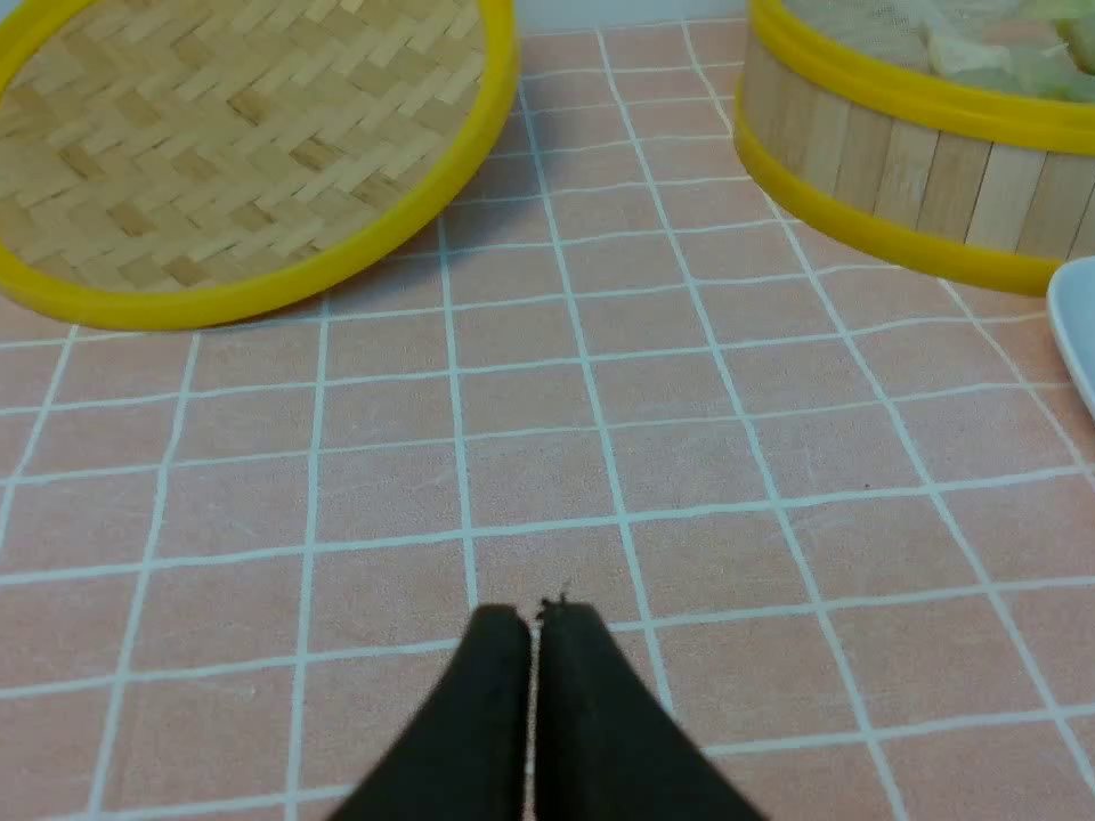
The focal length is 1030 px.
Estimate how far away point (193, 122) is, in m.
0.467
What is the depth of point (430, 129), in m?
0.415
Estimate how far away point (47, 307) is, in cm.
39.2
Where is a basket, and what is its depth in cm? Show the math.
Pixel: (976, 184)
Endpoints: (956, 280), (1001, 94)
Span in pixels = √((1001 − 956)² + (280 − 94)²) = 191 px
Real span ≈ 7.1 cm
Depth = focal length × real span ÷ span in pixels = 1030 × 7.1 ÷ 191 = 38.3 cm
